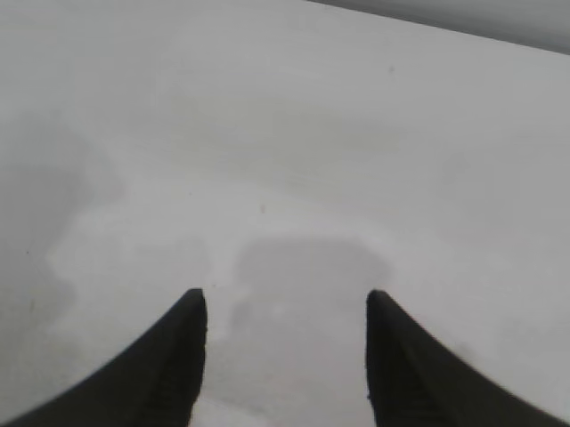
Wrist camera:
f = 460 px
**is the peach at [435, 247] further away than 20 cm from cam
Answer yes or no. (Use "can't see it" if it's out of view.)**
can't see it

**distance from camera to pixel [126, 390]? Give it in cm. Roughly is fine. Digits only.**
7

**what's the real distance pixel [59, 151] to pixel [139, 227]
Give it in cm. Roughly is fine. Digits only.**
7

